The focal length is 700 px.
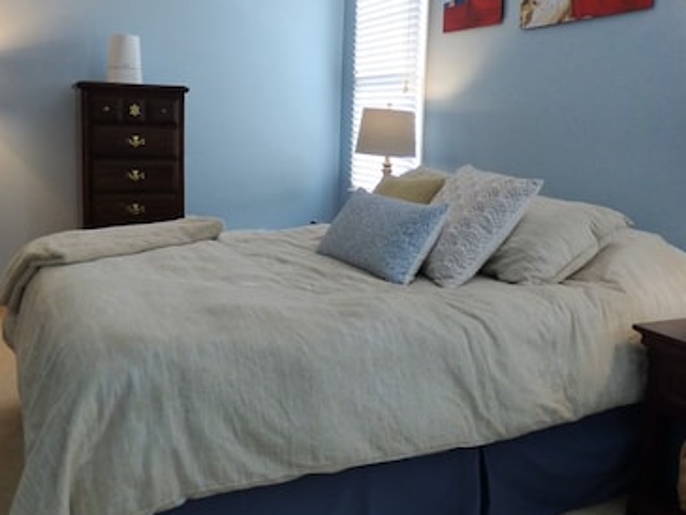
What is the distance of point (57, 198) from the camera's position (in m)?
4.46

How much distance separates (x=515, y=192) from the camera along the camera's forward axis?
2.48 m

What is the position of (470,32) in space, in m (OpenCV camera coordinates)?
(0.68, -1.20, 3.63)

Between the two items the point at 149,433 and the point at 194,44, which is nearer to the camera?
the point at 149,433

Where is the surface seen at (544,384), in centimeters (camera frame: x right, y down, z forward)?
(58, 36, 203)

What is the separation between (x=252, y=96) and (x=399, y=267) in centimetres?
284

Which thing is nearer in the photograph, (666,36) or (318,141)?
(666,36)

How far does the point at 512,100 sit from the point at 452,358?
187 centimetres

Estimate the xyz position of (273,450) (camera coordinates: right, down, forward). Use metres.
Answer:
(-0.16, 0.45, 1.68)

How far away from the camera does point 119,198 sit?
4.13m

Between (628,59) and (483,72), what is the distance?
0.93m

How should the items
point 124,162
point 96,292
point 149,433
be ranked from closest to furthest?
point 149,433 → point 96,292 → point 124,162

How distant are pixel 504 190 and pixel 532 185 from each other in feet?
0.33

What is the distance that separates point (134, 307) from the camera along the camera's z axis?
1877 mm

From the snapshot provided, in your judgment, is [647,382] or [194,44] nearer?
[647,382]

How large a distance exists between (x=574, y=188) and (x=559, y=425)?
1.24 metres

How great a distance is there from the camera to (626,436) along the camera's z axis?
2.31 meters

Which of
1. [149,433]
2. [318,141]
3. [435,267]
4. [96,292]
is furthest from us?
[318,141]

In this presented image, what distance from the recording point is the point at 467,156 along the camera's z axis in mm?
3702

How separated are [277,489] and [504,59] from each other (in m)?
2.44

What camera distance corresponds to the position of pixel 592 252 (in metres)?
2.46

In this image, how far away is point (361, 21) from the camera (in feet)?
15.6

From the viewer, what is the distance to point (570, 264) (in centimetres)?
242
